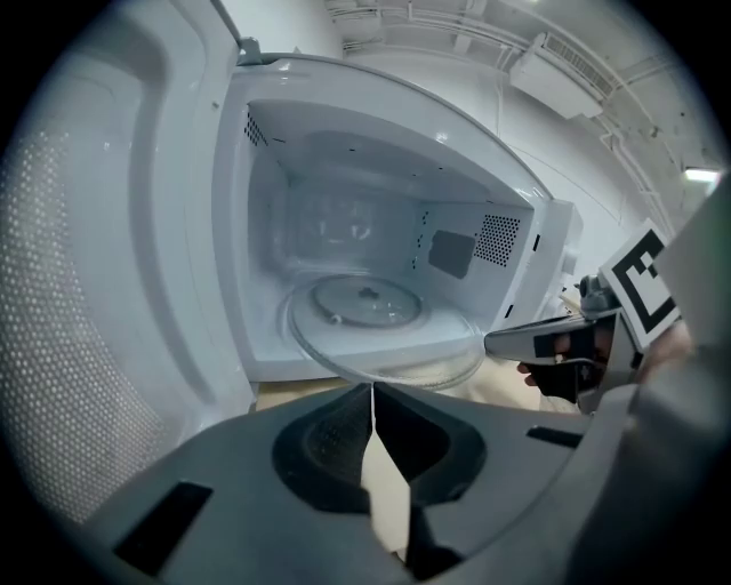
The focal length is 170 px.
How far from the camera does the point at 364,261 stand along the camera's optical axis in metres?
0.375

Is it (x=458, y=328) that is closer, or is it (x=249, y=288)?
(x=249, y=288)

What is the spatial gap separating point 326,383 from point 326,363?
1.63 inches

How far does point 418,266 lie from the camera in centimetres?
36.7

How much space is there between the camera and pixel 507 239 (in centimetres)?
18.4

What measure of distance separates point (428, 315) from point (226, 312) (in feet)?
0.760

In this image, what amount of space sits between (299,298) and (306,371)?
116 millimetres

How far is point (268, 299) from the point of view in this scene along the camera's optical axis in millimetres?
193

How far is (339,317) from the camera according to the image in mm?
204

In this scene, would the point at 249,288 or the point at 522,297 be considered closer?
the point at 249,288

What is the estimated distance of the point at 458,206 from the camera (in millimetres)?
257

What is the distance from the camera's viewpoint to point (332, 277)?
1.052 feet

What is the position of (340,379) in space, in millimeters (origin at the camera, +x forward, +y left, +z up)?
(171, 30, -90)

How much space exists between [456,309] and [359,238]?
0.762 feet

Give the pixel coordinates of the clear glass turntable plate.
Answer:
(383, 337)

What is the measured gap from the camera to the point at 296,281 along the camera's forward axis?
0.277 metres

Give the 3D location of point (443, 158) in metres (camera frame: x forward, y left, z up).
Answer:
(0.103, -0.056, 0.102)
